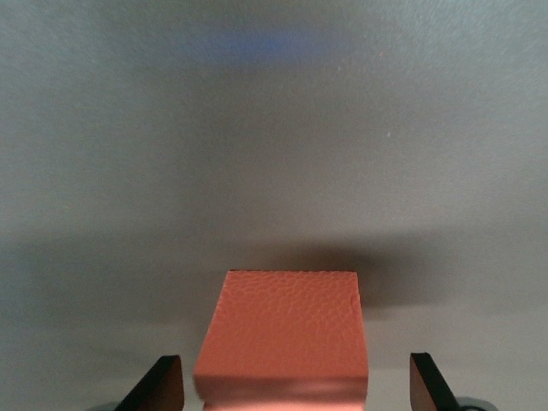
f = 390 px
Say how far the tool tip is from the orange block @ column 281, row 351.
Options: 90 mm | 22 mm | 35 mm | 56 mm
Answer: 35 mm
